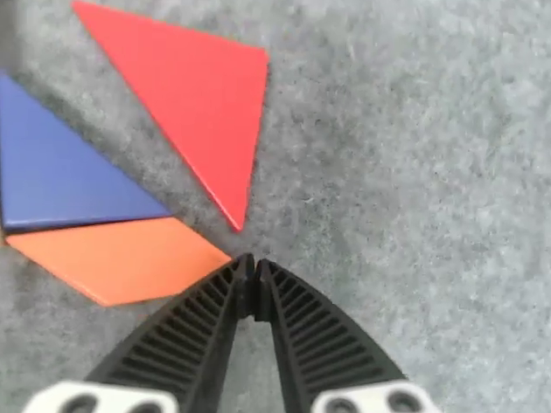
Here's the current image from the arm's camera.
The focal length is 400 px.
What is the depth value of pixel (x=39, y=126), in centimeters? About 12.0 cm.
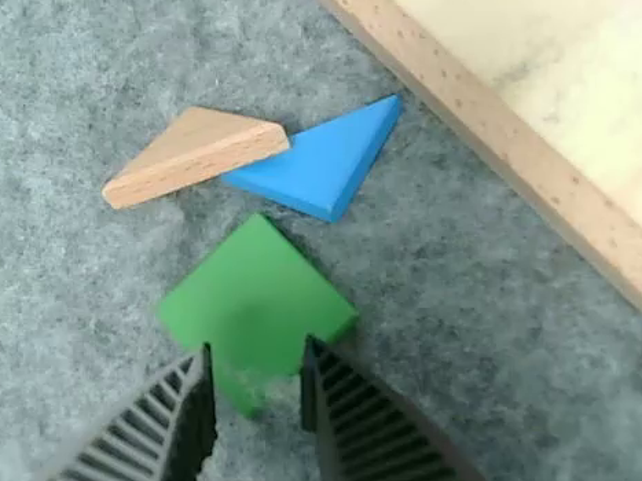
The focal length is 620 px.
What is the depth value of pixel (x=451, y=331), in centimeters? About 13.6 cm.
